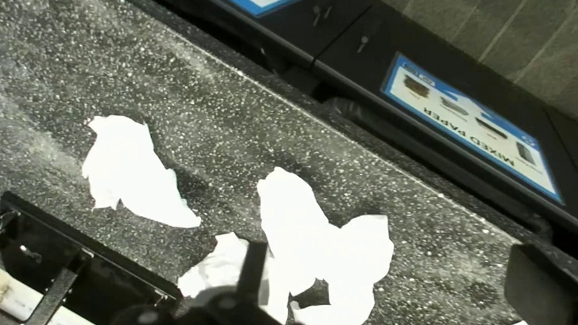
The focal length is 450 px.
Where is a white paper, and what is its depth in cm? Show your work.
Position in the image: (129, 177)
Opposite edges: (94, 117), (150, 218)
Span in pixels = sqrt((150 - 94)**2 + (218 - 117)**2) = 115 px
Actual span ~ 12.7 cm
Depth = focal length * actual span / span in pixels = 450 * 12.7 / 115 = 49.7 cm
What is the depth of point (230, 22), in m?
0.58
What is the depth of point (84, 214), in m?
0.56
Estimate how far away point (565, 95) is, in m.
1.13
